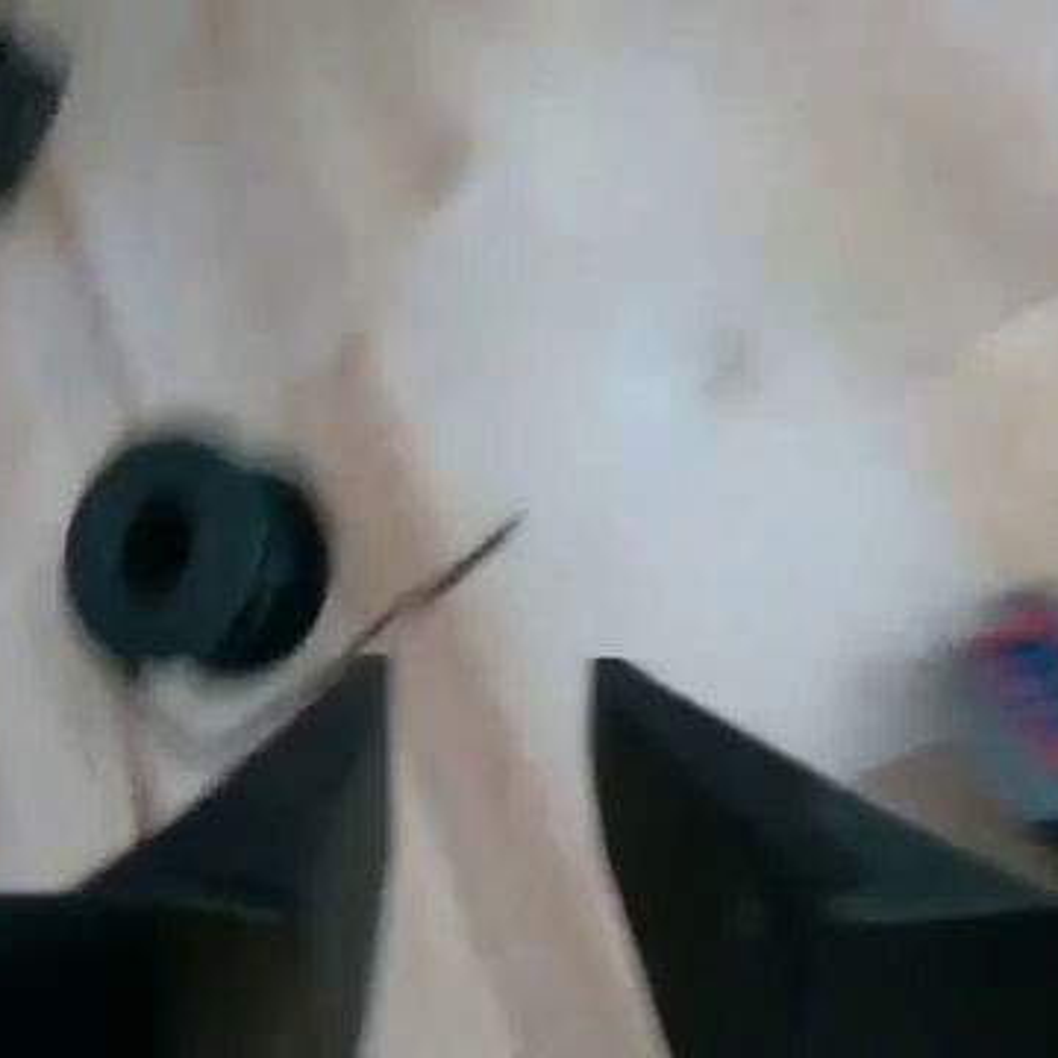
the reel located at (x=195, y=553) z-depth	24.0 cm
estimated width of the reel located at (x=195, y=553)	7.1 cm
